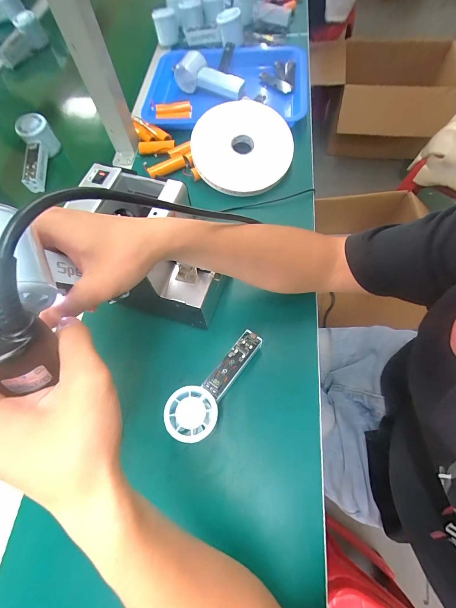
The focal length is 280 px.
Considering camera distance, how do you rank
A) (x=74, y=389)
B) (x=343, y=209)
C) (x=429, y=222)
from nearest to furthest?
(x=74, y=389)
(x=429, y=222)
(x=343, y=209)

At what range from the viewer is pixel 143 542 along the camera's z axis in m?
0.171

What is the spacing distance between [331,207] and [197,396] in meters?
0.919

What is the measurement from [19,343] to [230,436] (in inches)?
10.83

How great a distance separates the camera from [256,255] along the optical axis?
0.311 meters

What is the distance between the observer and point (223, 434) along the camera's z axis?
353 mm

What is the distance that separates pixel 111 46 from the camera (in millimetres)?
871

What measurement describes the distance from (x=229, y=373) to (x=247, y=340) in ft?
0.164

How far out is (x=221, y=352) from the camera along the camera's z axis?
16.01 inches

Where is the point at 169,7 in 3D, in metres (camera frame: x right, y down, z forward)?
(-0.155, -0.779, 0.744)

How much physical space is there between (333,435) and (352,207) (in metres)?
0.817

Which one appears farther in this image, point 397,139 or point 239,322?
point 397,139

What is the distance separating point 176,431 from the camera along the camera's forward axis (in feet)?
0.981

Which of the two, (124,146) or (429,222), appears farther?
(124,146)

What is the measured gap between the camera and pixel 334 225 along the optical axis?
1.084 metres

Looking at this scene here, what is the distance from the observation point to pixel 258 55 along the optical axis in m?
0.642

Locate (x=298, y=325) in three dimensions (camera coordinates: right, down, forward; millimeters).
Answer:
(104, 32, 416)

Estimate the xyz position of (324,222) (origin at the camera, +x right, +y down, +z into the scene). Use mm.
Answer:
(365, -307, 1067)

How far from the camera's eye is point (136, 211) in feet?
1.275

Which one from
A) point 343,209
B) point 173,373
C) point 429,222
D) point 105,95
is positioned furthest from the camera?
point 343,209

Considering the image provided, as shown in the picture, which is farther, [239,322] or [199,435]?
[239,322]

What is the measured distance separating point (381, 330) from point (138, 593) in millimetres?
551

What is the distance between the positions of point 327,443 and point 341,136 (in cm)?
145.2
